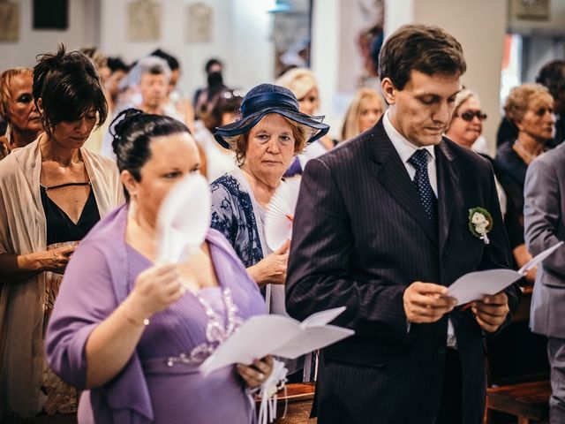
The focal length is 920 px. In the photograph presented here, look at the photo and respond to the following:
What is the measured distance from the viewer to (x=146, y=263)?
2.25 metres

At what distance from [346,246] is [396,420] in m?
0.51

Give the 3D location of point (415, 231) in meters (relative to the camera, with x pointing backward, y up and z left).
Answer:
(-2.57, -0.06, -0.37)

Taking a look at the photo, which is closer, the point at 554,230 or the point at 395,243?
the point at 395,243

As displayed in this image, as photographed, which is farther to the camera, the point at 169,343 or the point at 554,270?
the point at 554,270

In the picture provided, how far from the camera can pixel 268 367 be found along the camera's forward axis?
2.38 m

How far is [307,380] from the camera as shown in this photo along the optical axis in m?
3.61

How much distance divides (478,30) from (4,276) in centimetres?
633

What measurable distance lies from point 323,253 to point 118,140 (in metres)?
0.67

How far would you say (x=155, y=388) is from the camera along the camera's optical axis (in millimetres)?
2248

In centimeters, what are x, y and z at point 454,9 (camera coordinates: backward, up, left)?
(-863, 190, -161)

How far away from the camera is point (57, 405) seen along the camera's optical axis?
142 inches

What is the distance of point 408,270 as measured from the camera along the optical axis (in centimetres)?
256

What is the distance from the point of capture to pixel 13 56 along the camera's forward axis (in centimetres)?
1377

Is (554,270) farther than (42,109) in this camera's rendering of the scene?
Yes

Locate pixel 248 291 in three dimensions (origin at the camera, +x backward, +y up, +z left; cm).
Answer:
(-246, -21, 9)

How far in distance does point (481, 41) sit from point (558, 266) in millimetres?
5130

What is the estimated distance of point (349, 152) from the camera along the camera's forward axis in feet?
8.77

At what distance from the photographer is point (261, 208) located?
3502mm

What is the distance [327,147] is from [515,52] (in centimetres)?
662

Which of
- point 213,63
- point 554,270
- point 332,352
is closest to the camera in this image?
point 332,352

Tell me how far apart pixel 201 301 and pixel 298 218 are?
1.53 feet

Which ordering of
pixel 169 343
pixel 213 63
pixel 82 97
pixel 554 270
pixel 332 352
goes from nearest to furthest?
pixel 169 343 → pixel 332 352 → pixel 82 97 → pixel 554 270 → pixel 213 63
